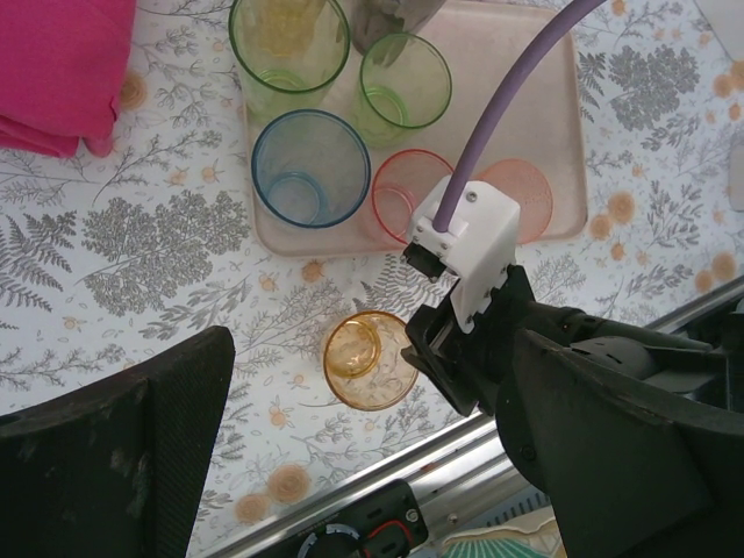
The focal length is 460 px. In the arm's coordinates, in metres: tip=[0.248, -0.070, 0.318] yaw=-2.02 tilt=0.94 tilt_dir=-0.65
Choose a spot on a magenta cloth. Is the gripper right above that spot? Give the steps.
Magenta cloth: pixel (63, 47)
Where the gripper would land: (294, 313)
Error right in the image ≈ -0.180 m
Error up in the image ≈ 0.204 m
Image right, in the arm's axes = (cos(yaw), sin(yaw)) = (cos(-2.02), sin(-2.02)) = (-0.434, -0.901)
Image up, in the arm's axes = (-sin(yaw), cos(yaw)) = (0.901, -0.434)
Move = error right × image right + error up × image up = -0.180 × (-0.434, -0.901) + 0.204 × (0.901, -0.434) = (0.262, 0.074) m
Target = tip + move = (0.248, -0.070) + (0.262, 0.074) = (0.510, 0.004) m
Length of the move = √(0.262² + 0.074²) = 0.272 m
Lined up (within 0.02 m)? 0.272 ≥ 0.02, so no
